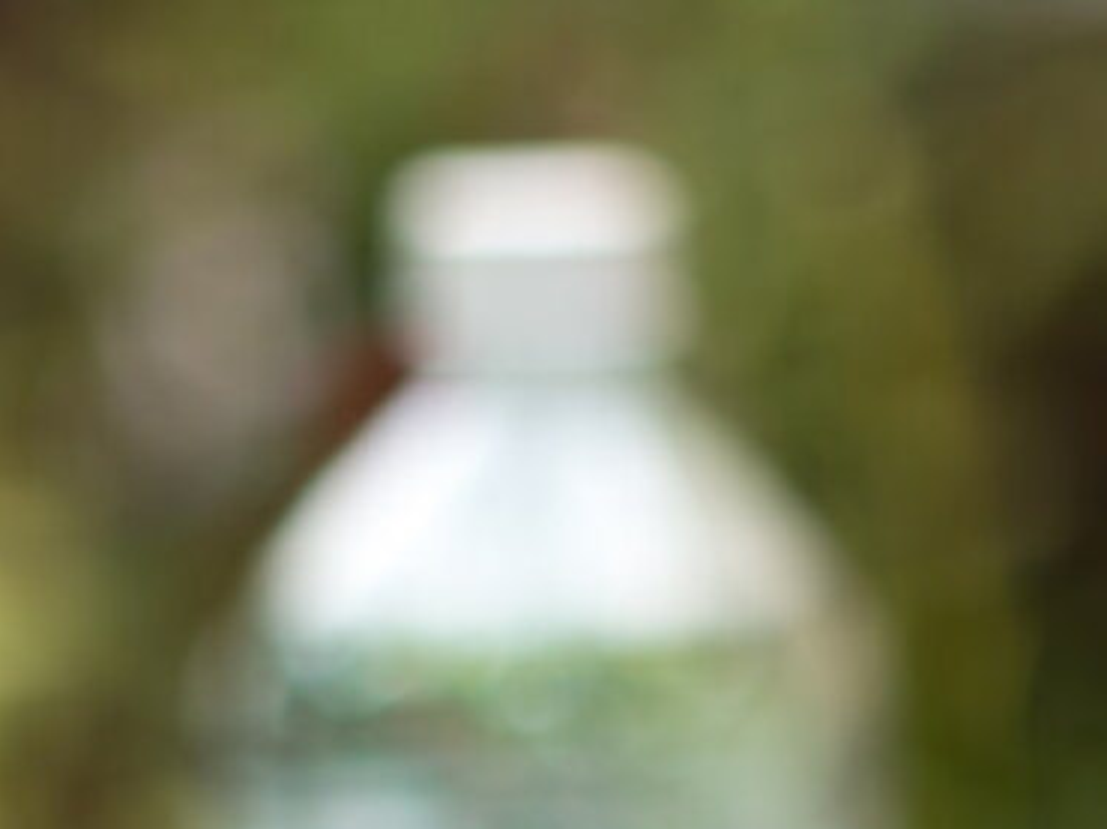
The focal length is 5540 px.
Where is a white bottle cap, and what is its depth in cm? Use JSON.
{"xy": [537, 258], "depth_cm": 65.3}
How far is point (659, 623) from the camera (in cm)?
73.6
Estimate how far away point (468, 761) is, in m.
0.738
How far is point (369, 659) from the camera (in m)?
0.742
